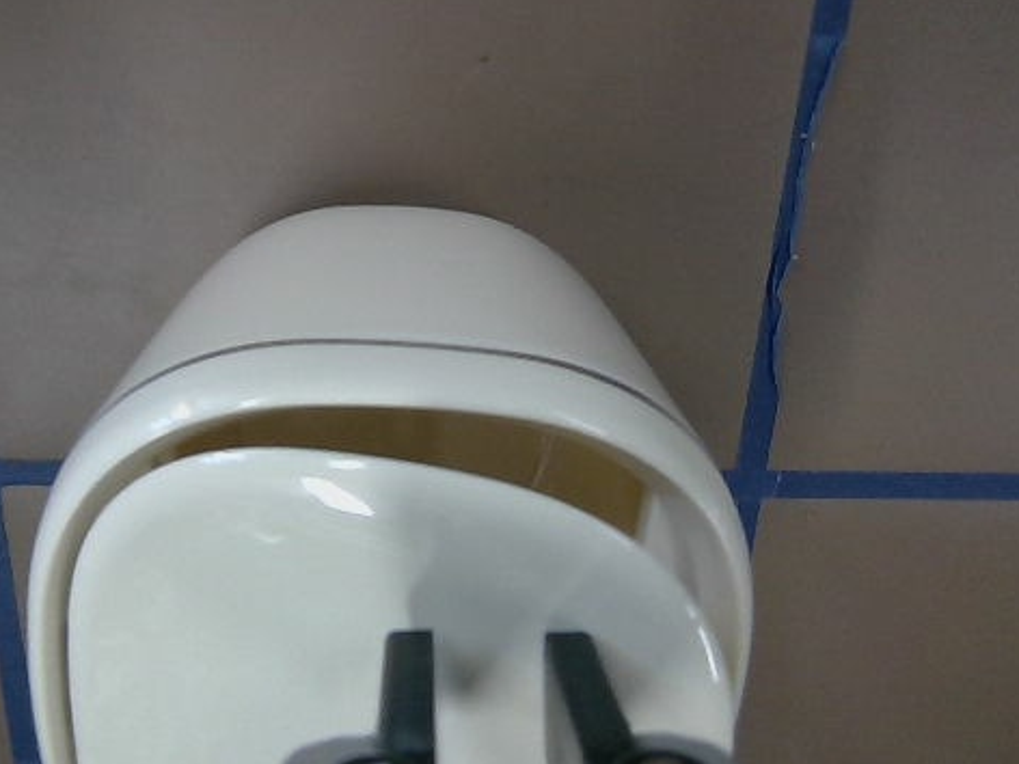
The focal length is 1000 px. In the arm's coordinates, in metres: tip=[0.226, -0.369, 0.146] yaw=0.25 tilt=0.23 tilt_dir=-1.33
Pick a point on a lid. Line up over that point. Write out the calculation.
Lid: pixel (262, 616)
Spot straight below the gripper: (488, 676)
Offset right in the image ≈ -0.037 m
Offset up in the image ≈ 0.012 m
Image right, in the arm's axes = (cos(yaw), sin(yaw)) = (cos(0.25), sin(0.25)) = (0.969, 0.247)
Image up, in the arm's axes = (-sin(yaw), cos(yaw)) = (-0.247, 0.969)
Move = offset right × image right + offset up × image up = -0.037 × (0.969, 0.247) + 0.012 × (-0.247, 0.969) = (-0.039, 0.002) m
Target = tip + move = (0.226, -0.369) + (-0.039, 0.002) = (0.187, -0.367) m
Length of the move = √((-0.039)² + 0.002²) = 0.039 m
Lined up to begin with (within 0.02 m)? 0.039 ≥ 0.02, so no
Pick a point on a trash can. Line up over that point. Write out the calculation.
Trash can: pixel (391, 335)
Spot straight below the gripper: (488, 676)
Offset right in the image ≈ -0.015 m
Offset up in the image ≈ 0.053 m
Image right, in the arm's axes = (cos(yaw), sin(yaw)) = (cos(0.25), sin(0.25)) = (0.969, 0.247)
Image up, in the arm's axes = (-sin(yaw), cos(yaw)) = (-0.247, 0.969)
Move = offset right × image right + offset up × image up = -0.015 × (0.969, 0.247) + 0.053 × (-0.247, 0.969) = (-0.028, 0.048) m
Target = tip + move = (0.226, -0.369) + (-0.028, 0.048) = (0.198, -0.321) m
Length of the move = √((-0.028)² + 0.048²) = 0.056 m
Lined up to begin with (within 0.02 m)? 0.056 ≥ 0.02, so no
